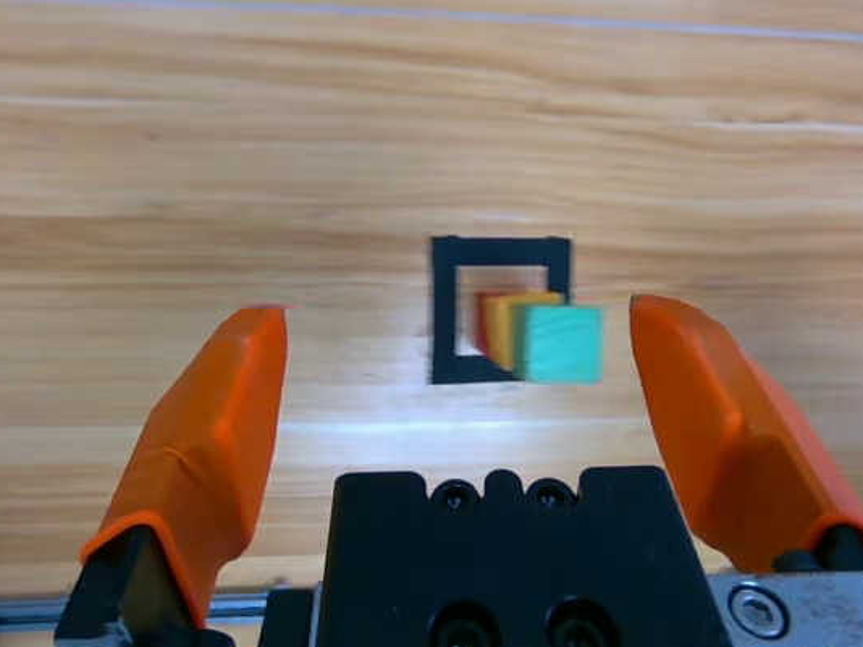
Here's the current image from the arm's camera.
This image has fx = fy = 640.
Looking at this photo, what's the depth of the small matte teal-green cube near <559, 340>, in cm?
37.3

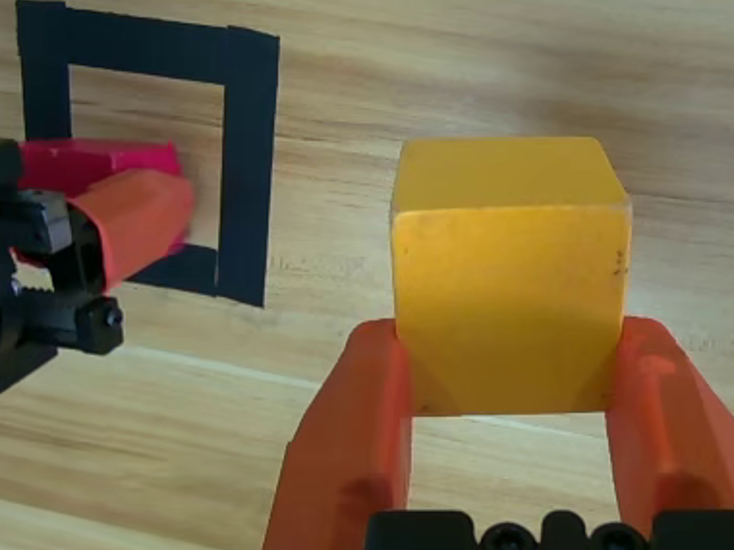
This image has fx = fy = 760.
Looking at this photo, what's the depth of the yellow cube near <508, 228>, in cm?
12.5

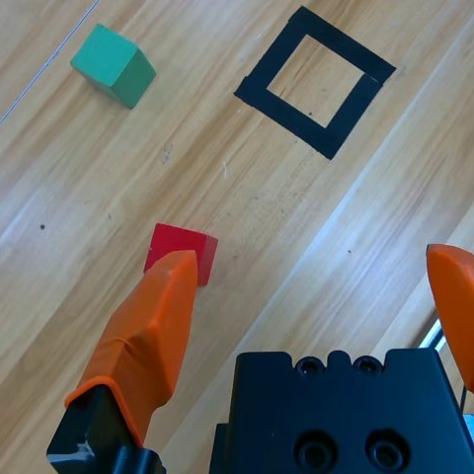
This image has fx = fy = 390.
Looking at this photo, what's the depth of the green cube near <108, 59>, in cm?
29.9

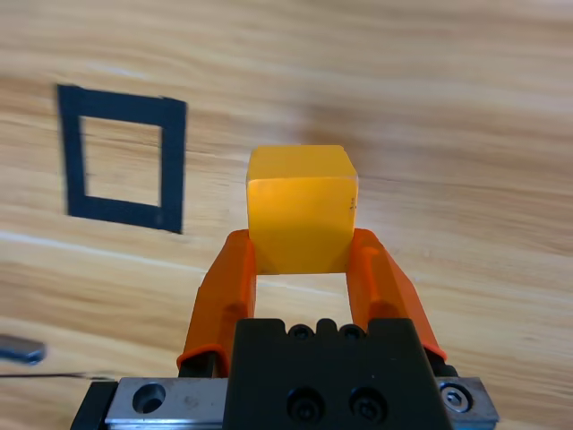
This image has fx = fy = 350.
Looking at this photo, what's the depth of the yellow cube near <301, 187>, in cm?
12.5

